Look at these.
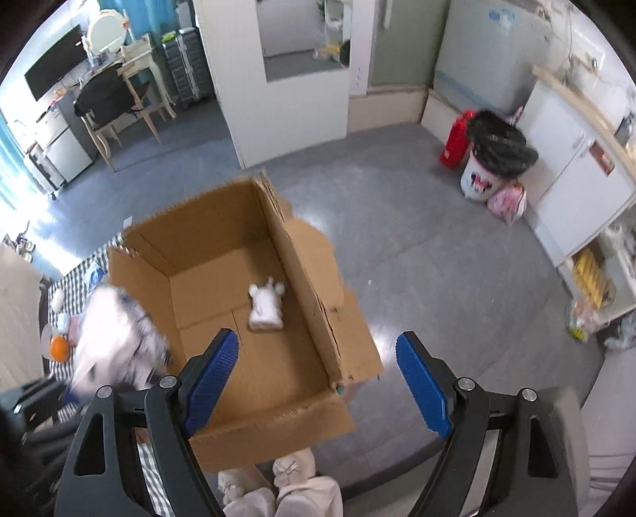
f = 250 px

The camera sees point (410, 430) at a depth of sixty-seven centimetres.
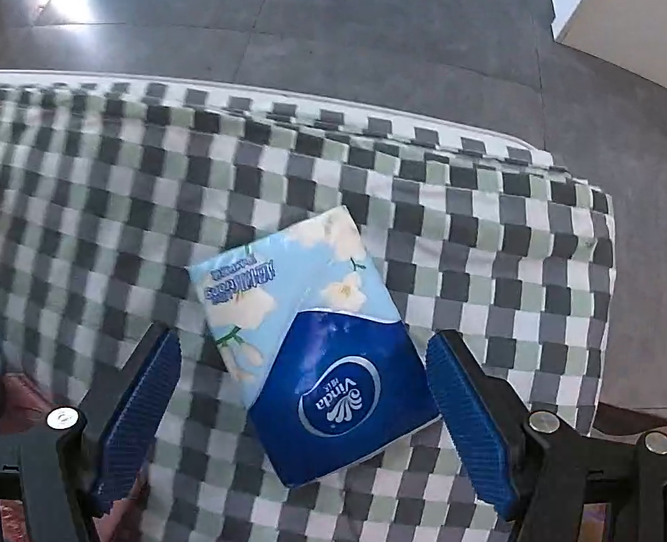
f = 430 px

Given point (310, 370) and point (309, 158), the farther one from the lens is point (309, 158).
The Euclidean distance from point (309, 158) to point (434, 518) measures thirteen centimetres.
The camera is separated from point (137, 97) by fourteen centimetres.
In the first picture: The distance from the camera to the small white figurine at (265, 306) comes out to thirty-three centimetres.
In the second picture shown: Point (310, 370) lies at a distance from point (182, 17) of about eighty-nine centimetres.
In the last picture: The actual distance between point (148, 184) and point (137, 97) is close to four centimetres.
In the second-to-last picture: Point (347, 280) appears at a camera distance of ninety centimetres.
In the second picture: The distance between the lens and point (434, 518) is thirteen centimetres.
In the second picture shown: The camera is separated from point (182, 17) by seventy-five centimetres.
